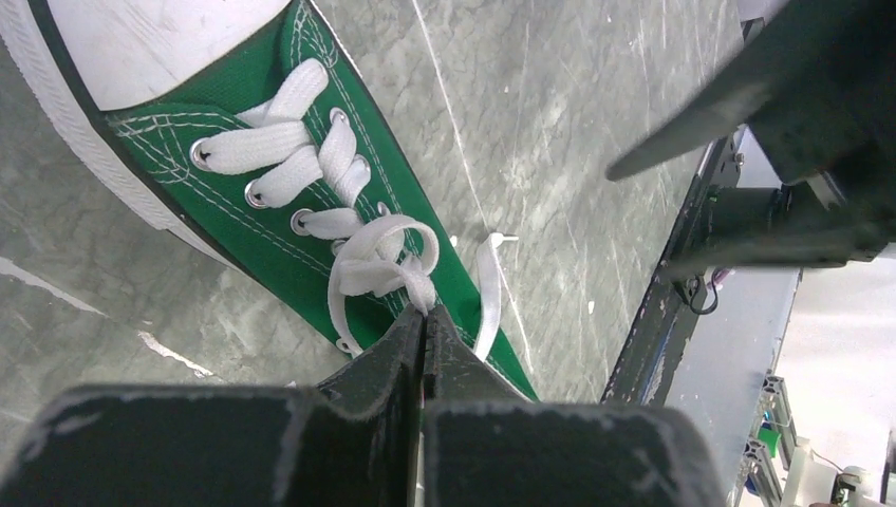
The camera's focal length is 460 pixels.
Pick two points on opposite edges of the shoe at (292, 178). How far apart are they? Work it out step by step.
Physical size ≈ 8.1 cm
Opposite edges: (203, 251), (377, 109)
Size in the image = √((377 - 203)² + (251 - 109)²) = 225 px
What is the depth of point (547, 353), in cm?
32.4
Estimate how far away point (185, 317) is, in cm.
16.6
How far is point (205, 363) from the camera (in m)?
0.17
